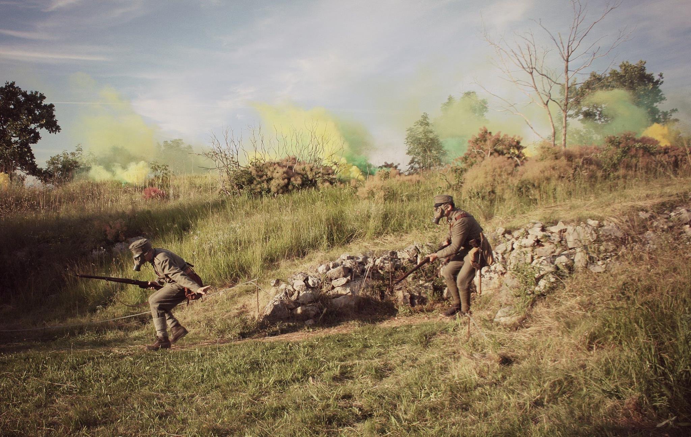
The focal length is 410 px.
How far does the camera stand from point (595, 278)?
5.98 meters

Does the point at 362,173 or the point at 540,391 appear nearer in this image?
the point at 540,391

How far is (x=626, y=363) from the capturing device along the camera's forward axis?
400 centimetres

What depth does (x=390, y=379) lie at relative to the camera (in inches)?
183

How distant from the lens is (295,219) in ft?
36.3

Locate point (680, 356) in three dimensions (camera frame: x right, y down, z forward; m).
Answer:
(3.12, 1.28, 3.85)

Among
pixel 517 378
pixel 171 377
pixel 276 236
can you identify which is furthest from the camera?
pixel 276 236

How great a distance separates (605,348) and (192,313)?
22.9ft

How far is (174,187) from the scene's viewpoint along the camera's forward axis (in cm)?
1777

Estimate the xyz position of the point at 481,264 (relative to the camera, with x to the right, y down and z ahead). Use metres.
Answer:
(2.22, 0.74, 6.74)

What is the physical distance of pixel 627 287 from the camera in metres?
5.02

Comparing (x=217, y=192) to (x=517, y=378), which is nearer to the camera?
(x=517, y=378)

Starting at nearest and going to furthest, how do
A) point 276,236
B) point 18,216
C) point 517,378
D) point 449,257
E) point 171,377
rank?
point 517,378 → point 171,377 → point 449,257 → point 276,236 → point 18,216

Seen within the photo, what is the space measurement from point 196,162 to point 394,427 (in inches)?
836

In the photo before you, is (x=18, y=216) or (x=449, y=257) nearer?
(x=449, y=257)

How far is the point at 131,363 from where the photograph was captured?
5.82 m

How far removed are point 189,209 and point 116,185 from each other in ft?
25.2

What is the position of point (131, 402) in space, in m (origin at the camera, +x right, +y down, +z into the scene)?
(-2.35, 2.01, 4.53)

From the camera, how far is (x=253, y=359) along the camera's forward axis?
18.6ft

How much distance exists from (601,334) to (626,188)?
284 inches

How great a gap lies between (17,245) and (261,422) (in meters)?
12.3

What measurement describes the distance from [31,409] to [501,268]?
287 inches

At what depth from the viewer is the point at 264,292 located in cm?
841
